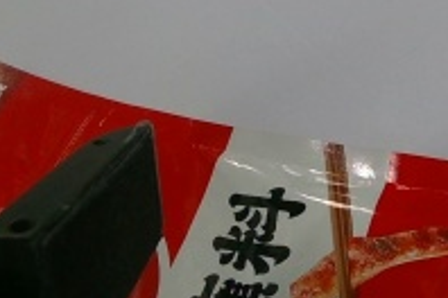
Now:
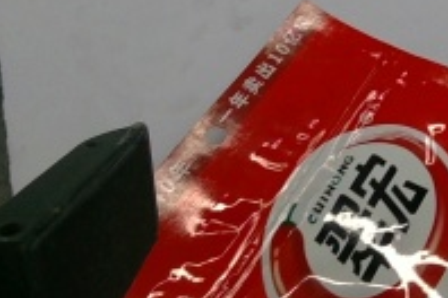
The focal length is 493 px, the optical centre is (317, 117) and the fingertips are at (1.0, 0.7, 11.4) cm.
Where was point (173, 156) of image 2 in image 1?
out of view
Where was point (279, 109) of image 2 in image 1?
out of view
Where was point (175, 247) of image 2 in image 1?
out of view
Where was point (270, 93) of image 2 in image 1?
out of view
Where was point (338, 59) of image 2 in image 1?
[34, 126]
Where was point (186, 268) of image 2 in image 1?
out of view
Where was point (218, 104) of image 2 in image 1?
out of view
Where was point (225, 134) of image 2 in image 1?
out of view
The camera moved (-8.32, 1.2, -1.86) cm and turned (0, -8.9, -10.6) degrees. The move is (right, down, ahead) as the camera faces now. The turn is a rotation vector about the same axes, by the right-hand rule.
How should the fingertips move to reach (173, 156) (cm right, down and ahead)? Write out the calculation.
Match in image 1: out of view, so can't triangulate
Estimated depth: about 18.5 cm
Right of the camera = (x - centre x) * depth / focal length = (173 - 317) * 18.5 / 493 = -5.4 cm
Down from the camera = (y - centre y) * depth / focal length = (156 - 117) * 18.5 / 493 = 1.5 cm
Offset = (right, down, depth) - fingertips = (-5.4, 1.5, 18.5) - (1.0, 0.7, 11.4) = (-6.4, 0.8, 7.1) cm
Between the fingers? no
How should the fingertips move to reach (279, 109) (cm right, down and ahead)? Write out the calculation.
Match in image 1: out of view, so can't triangulate
Estimated depth: about 19.9 cm
Right of the camera = (x - centre x) * depth / focal length = (279 - 317) * 19.9 / 493 = -1.5 cm
Down from the camera = (y - centre y) * depth / focal length = (109 - 117) * 19.9 / 493 = -0.3 cm
Offset = (right, down, depth) - fingertips = (-1.5, -0.3, 19.9) - (1.0, 0.7, 11.4) = (-2.5, -1.0, 8.5) cm
Between the fingers? no
